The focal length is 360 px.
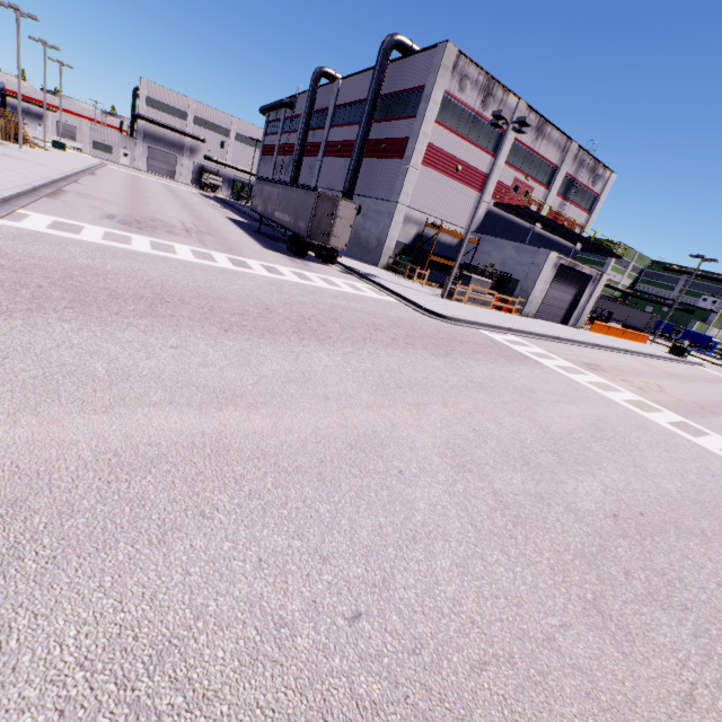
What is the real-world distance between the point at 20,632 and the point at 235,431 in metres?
2.60

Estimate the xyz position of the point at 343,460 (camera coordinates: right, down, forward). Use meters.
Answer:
(-0.23, 1.32, 4.79)

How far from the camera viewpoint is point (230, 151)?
2985 inches

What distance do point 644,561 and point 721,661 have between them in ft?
3.90

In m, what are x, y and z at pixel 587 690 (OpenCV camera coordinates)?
(1.84, 2.69, 2.94)

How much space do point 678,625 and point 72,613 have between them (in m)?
5.66

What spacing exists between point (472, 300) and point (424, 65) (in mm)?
17024

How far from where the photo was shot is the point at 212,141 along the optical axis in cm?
7369

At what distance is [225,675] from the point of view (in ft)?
7.66

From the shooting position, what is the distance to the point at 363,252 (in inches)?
1196

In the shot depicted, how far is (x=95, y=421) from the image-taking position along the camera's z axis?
13.4ft

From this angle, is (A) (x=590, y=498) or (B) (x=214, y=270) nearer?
(A) (x=590, y=498)

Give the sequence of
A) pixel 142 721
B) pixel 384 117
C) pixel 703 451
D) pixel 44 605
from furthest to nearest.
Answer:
pixel 384 117
pixel 703 451
pixel 44 605
pixel 142 721

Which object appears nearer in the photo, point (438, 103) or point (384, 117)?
point (438, 103)

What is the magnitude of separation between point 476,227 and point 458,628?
32.7 m

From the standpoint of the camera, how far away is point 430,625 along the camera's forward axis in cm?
306

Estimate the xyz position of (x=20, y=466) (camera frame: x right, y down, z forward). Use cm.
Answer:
(-310, 96, 329)

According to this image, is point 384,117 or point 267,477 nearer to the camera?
point 267,477

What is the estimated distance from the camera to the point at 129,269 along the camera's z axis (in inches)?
383

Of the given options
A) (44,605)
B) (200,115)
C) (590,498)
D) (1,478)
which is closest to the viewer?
(44,605)

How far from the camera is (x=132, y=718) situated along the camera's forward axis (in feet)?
6.68

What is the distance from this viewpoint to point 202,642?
2.46 m

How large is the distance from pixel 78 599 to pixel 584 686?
3.95 metres
